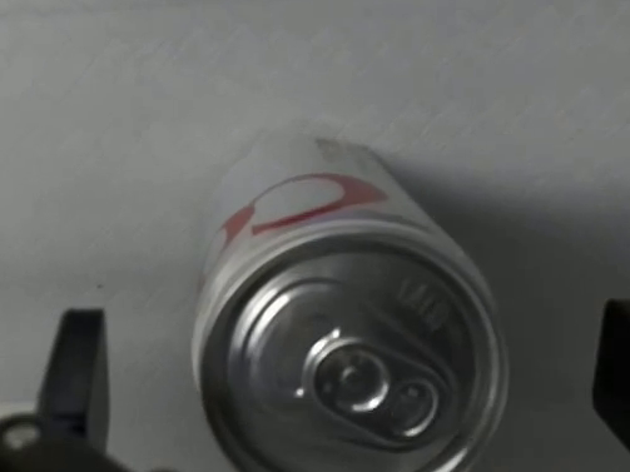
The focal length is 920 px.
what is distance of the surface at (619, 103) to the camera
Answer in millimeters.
That's 266 mm.
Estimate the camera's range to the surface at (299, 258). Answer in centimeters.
I'd say 15.6 cm.
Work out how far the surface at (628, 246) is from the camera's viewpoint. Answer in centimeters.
Close to 27.7 cm.
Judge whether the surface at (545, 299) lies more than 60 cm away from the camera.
No
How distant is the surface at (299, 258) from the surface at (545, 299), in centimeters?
Close to 14.1 cm.
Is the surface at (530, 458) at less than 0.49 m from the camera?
Yes
